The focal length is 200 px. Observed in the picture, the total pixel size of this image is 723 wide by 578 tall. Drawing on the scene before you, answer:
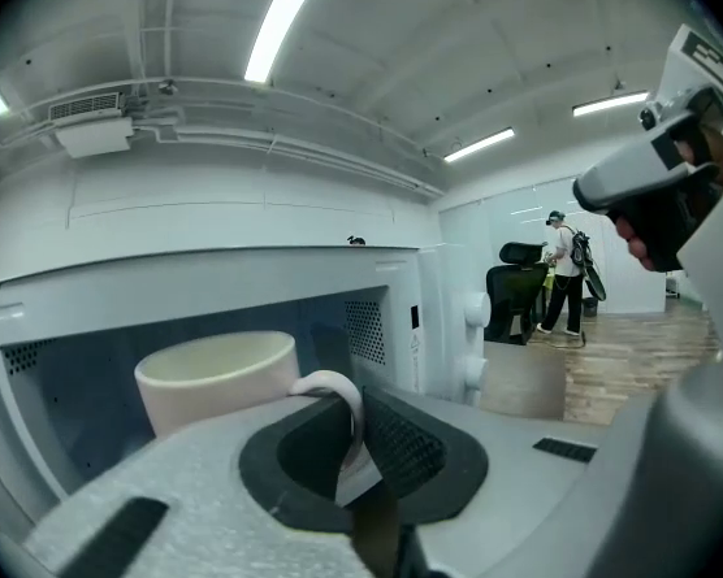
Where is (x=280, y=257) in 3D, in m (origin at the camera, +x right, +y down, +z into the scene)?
(-0.047, -0.018, 0.109)

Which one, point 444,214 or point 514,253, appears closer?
point 514,253

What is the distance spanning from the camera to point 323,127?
96.64 inches

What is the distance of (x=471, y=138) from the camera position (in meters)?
3.010

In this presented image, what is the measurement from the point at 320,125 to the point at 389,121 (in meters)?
1.297

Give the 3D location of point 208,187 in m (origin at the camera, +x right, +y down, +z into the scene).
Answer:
(-1.851, -1.249, 1.868)

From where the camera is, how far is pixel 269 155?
2321 millimetres

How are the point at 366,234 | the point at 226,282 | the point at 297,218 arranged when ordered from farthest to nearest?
the point at 366,234 > the point at 297,218 > the point at 226,282

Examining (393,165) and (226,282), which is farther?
(393,165)

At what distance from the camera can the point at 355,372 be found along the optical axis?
0.219 meters

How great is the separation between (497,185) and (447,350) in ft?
14.689

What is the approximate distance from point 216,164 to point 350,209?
2.088m

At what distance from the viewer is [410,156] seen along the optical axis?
338.5 cm

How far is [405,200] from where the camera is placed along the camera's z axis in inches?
160.21

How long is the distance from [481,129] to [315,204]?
337.3cm

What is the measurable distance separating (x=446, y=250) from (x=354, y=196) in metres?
3.426

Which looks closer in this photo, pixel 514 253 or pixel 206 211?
pixel 514 253

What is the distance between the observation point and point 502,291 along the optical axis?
1183 millimetres

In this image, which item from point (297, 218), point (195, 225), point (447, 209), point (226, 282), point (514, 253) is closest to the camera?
point (226, 282)

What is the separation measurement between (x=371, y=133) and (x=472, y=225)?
8.831 ft

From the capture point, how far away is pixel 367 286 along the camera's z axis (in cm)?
15.2

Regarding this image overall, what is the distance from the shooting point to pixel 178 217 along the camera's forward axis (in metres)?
1.671

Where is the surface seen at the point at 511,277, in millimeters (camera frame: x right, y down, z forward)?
(993, -79, 1125)
